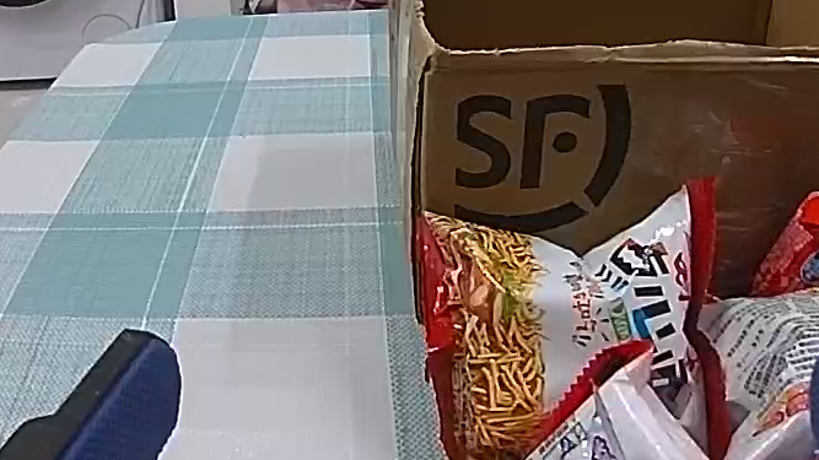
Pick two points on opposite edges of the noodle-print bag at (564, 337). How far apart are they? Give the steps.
True size ≈ 7.9 cm
Edge pixels: (428, 355), (693, 322)
Apparent size = sqrt((693 - 428)^2 + (355 - 322)^2) = 267 px
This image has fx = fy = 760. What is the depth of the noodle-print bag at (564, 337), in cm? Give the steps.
Depth = focal length * true size / apparent size = 760 * 7.9 / 267 = 22.5 cm
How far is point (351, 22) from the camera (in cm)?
58.8
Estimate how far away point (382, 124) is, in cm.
43.0
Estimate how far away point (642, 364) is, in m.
0.181
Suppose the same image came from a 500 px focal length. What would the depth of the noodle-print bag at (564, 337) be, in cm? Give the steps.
Depth = focal length * true size / apparent size = 500 * 7.9 / 267 = 14.8 cm
